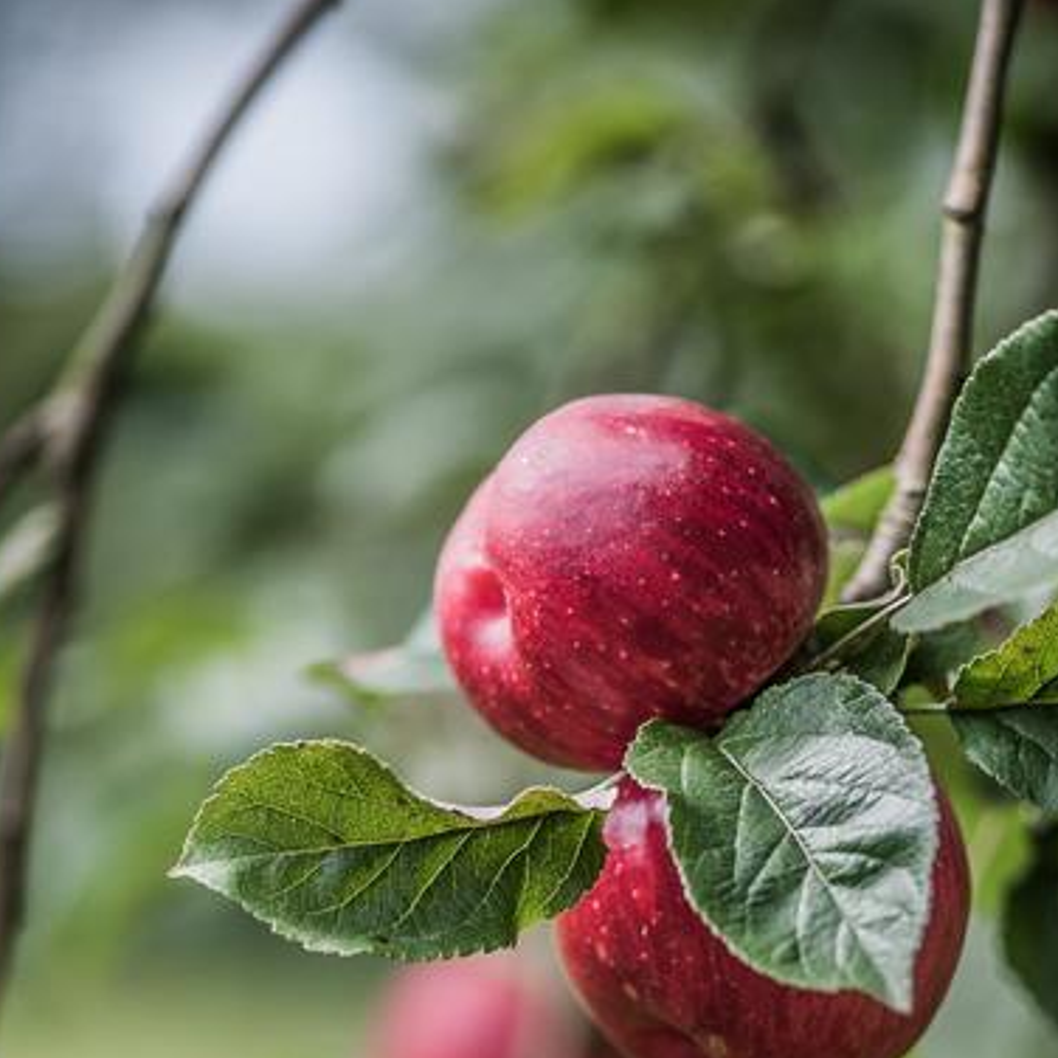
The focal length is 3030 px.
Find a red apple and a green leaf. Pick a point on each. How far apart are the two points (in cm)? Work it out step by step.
Red apple: at (727, 994), depth ≈ 52.1 cm
Green leaf: at (384, 853), depth ≈ 51.8 cm
Gap in the image plane ≈ 6.4 cm
Depth gap = 52.1 - 51.8 = 0.3 cm
Straight-line distance = √(gap in the image plane² + depth gap²) = √(6.4² + 0.3²) = 6.4 cm
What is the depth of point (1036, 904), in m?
0.644
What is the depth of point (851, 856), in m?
0.487
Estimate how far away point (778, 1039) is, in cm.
52.0
